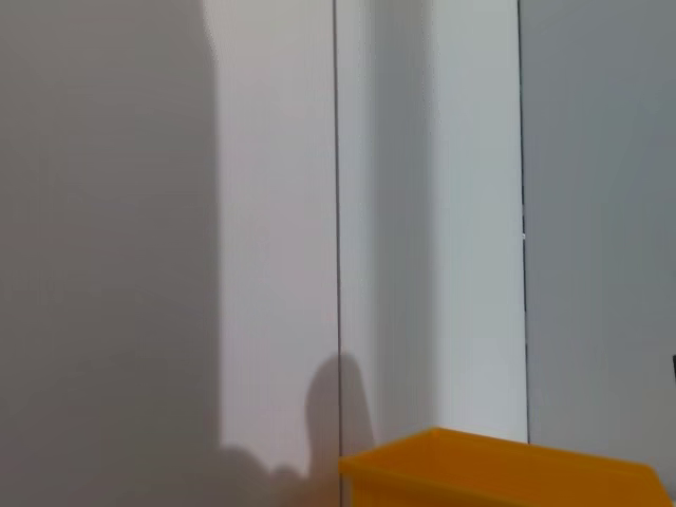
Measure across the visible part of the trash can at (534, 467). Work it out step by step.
Real span ≈ 22.1 cm
Opposite edges: (338, 467), (650, 467)
Span in pixels = 650 − 338 = 312 px
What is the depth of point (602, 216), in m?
0.823
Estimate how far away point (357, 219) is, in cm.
58.5
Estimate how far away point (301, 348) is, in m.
0.521
